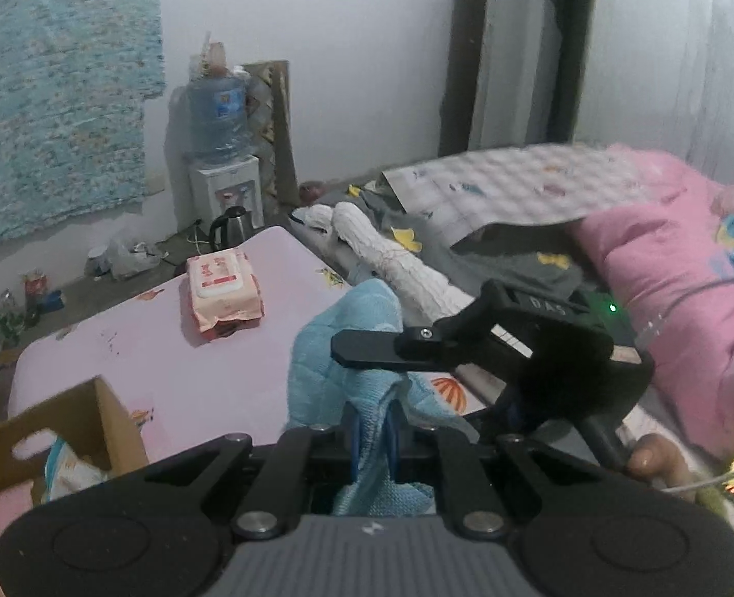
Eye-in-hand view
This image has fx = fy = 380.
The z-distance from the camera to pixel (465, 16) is 89.8 inches.
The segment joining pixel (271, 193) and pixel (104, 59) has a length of 44.4 inches.
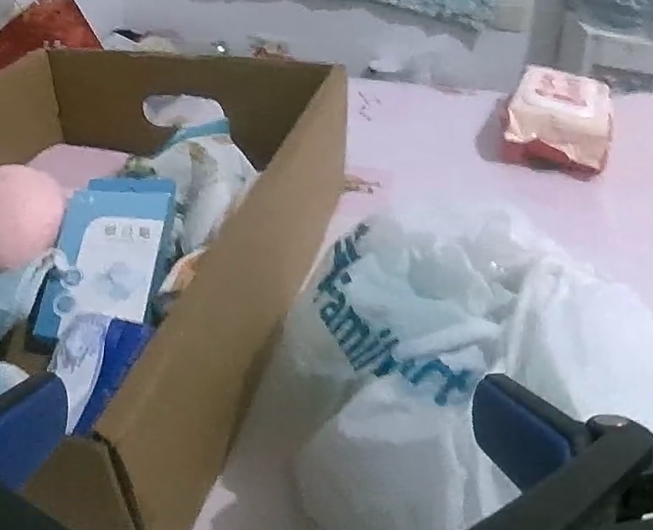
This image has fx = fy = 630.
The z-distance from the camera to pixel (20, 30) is 54.8 inches.
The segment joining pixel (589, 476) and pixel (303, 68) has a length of 17.2 inches.
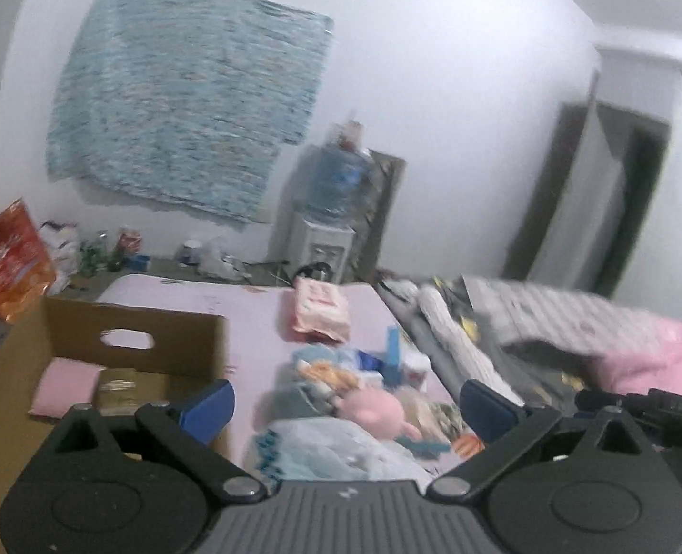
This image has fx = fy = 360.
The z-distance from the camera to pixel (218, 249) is 73.6 inches.
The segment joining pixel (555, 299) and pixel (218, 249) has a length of 63.9 inches.
